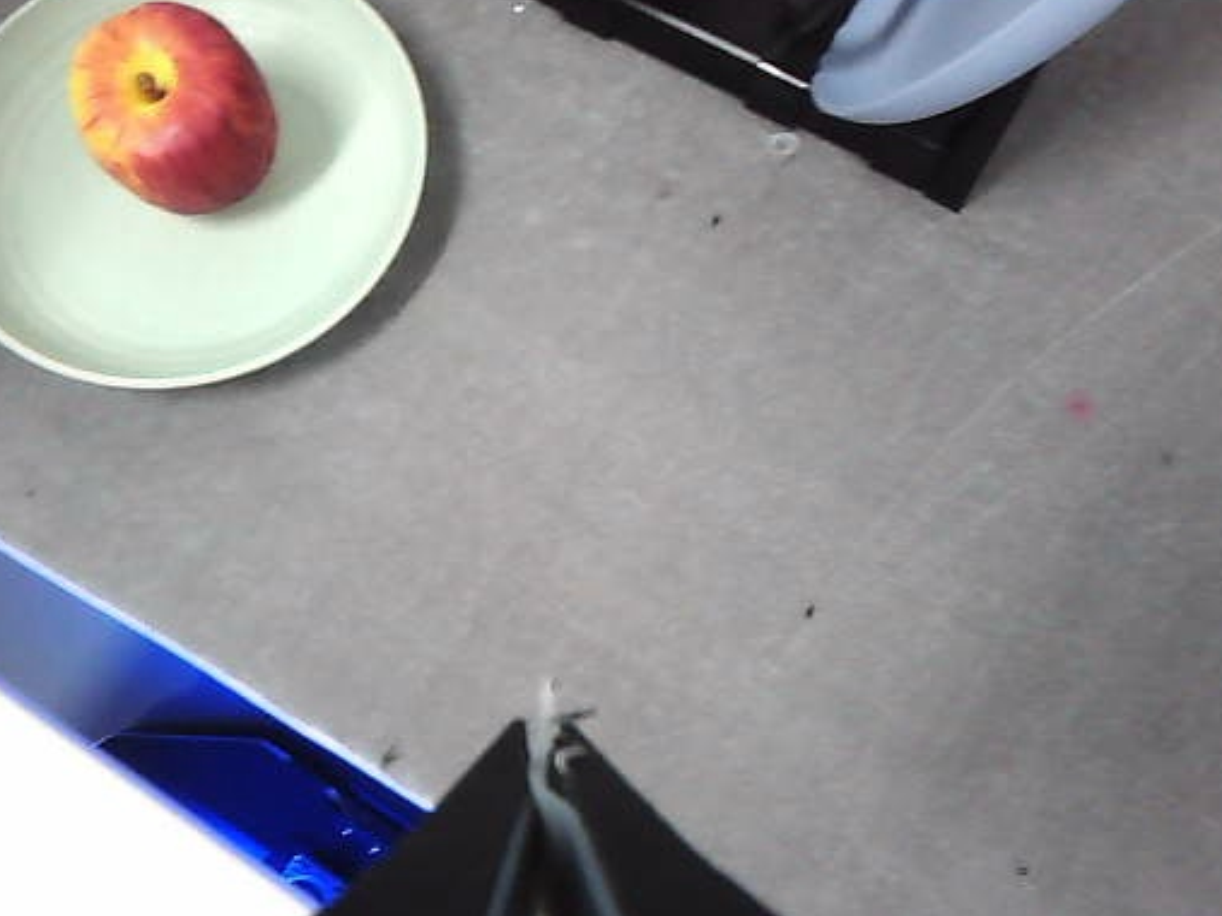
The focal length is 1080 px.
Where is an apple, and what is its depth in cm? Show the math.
Location: (169, 95)
Endpoints: (91, 151), (257, 68)
Size in the image = sqrt((257 - 91)^2 + (151 - 68)^2) = 186 px
Actual size: about 6.7 cm
Depth = focal length * actual size / size in the image = 1080 * 6.7 / 186 = 38.9 cm
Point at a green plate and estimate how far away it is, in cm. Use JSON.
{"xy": [116, 290], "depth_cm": 43.8}
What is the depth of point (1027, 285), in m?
0.434
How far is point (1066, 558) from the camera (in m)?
0.405
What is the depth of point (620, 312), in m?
0.437
